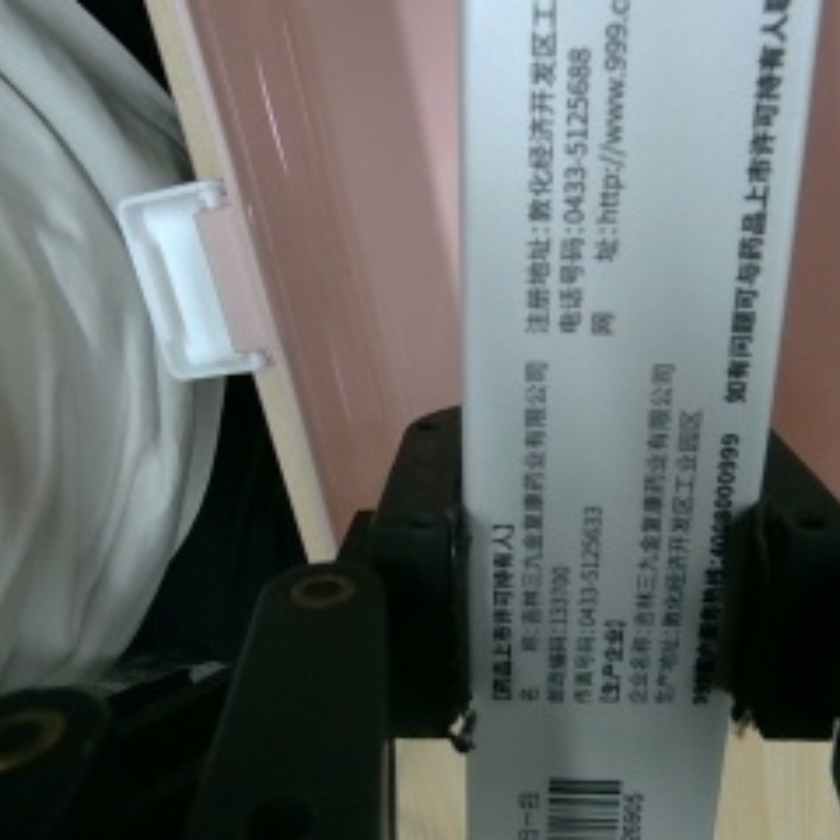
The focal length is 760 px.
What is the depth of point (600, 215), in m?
0.07
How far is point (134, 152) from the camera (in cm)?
29.3
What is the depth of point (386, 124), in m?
0.28
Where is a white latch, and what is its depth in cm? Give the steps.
Position in the image: (159, 218)
Edges: (168, 191), (216, 374)
Span in pixels = sqrt((216 - 168)**2 + (374 - 191)**2) = 189 px
Actual span ~ 4.5 cm
Distance = focal length * actual span / span in pixels = 760 * 4.5 / 189 = 18.1 cm
